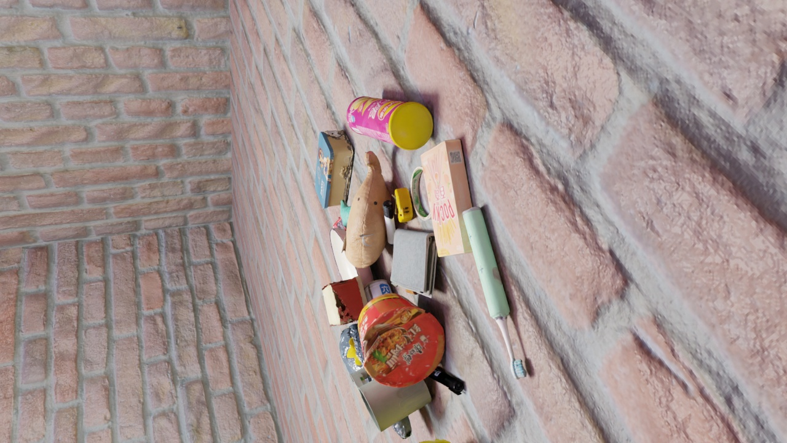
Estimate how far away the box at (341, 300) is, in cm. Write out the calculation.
Edge pixels: (339, 281), (350, 323)
Real span ≈ 8.7 cm
Span in the image = √((350 - 339)² + (323 - 281)²) = 43 px
Focal length ≈ 560 px
Distance = focal length × real span / span in the image = 560 × 8.7 / 43 = 113.3 cm
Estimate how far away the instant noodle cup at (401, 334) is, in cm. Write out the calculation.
Edge pixels: (397, 293), (397, 387)
Real span ≈ 15.5 cm
Span in the image = 387 - 293 = 94 px
Distance = focal length × real span / span in the image = 560 × 15.5 / 94 = 92.3 cm
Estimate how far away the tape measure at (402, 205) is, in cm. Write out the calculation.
Edge pixels: (402, 187), (406, 222)
Real span ≈ 5.9 cm
Span in the image = √((406 - 402)² + (222 - 187)²) = 35 px
Distance = focal length × real span / span in the image = 560 × 5.9 / 35 = 94.4 cm
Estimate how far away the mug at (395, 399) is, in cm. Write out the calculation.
Edge pixels: (361, 368), (390, 427)
Real span ≈ 11.5 cm
Span in the image = √((390 - 361)² + (427 - 368)²) = 66 px
Distance = focal length × real span / span in the image = 560 × 11.5 / 66 = 97.6 cm
